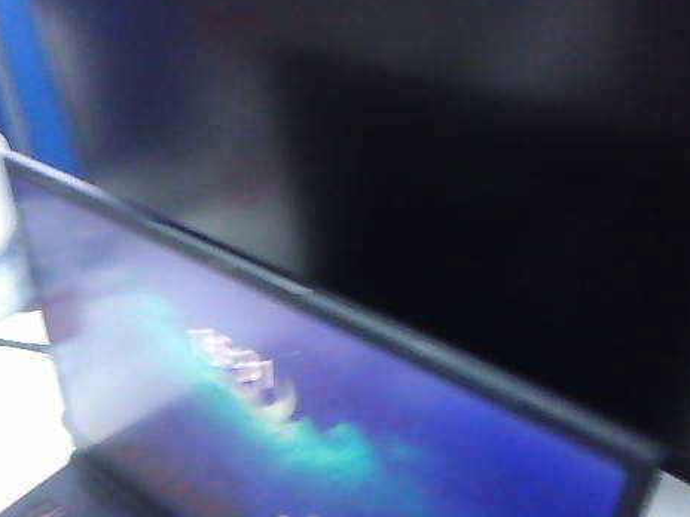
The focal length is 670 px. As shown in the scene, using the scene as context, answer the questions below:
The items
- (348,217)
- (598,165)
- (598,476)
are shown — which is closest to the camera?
(598,476)

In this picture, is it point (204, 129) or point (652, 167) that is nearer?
point (652, 167)

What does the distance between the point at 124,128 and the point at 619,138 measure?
0.350m

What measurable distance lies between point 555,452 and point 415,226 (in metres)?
0.166

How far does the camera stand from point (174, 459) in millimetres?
401

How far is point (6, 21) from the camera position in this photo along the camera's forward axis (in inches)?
32.23

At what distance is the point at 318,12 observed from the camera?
327 mm

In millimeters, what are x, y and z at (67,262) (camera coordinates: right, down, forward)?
(-154, 2, 381)

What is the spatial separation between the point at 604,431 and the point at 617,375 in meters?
0.137

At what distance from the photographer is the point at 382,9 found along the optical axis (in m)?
0.304

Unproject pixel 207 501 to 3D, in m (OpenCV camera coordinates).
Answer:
(-0.080, 0.142, 0.396)

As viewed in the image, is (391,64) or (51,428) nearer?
(391,64)

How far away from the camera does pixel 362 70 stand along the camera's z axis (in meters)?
0.329

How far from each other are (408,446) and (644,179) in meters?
0.144

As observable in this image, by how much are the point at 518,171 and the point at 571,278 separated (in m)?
0.059

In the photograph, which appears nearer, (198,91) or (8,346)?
(198,91)

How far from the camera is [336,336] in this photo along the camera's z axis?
26.7cm

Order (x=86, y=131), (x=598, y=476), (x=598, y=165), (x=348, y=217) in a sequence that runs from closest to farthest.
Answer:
(x=598, y=476) < (x=598, y=165) < (x=348, y=217) < (x=86, y=131)

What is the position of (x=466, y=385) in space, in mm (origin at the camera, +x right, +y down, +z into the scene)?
(42, 45, 235)

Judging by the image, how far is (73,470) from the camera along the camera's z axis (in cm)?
49.8

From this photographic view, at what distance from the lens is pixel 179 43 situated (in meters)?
0.404

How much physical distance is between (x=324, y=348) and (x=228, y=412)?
0.094 meters

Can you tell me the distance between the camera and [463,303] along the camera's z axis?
0.374m
